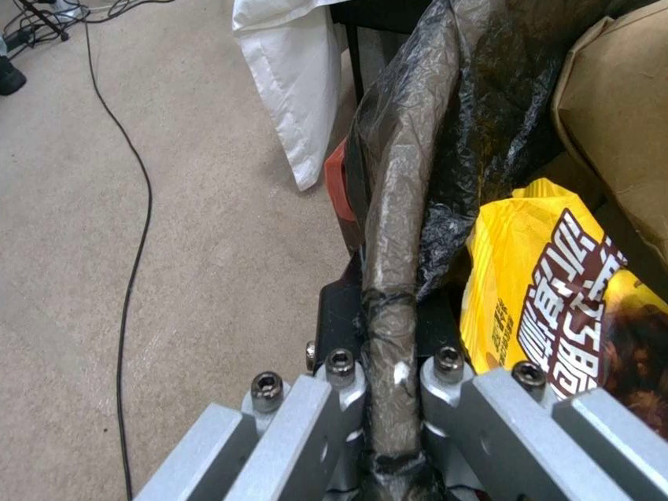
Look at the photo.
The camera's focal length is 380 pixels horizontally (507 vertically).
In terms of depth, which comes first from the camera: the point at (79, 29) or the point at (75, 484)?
point at (75, 484)

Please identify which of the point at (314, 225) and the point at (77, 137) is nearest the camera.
point at (314, 225)

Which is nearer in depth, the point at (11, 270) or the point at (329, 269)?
point at (329, 269)

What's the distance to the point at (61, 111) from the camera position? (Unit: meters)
1.183

